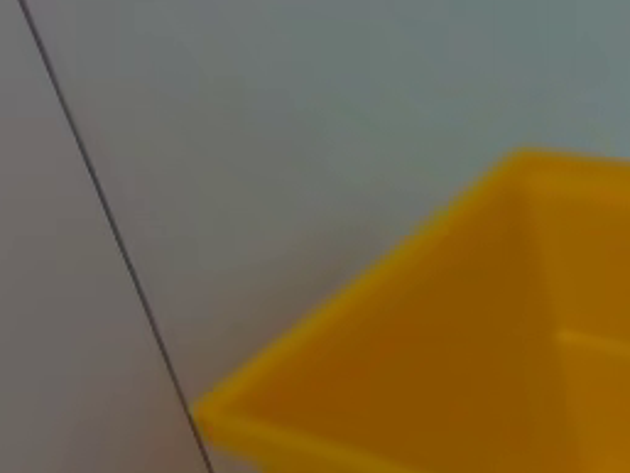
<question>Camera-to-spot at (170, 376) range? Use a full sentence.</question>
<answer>In camera coordinates, the spot at (170, 376) has a depth of 43.1 cm.</answer>
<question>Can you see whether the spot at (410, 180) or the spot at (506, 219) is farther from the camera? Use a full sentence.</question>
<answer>Seen from the camera, of the spot at (410, 180) and the spot at (506, 219) the further one is the spot at (410, 180).</answer>
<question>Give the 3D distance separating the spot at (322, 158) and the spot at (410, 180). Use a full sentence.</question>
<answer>Going straight from the spot at (322, 158) to the spot at (410, 180) covers 4.3 cm.</answer>
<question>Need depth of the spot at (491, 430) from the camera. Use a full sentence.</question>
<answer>The distance between the camera and the spot at (491, 430) comes out to 43.6 cm.</answer>
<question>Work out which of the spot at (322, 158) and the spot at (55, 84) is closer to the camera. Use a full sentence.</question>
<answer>Weighing the spot at (322, 158) against the spot at (55, 84) for camera distance, the nearer is the spot at (55, 84).</answer>
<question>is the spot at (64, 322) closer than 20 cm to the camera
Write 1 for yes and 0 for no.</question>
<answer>0</answer>
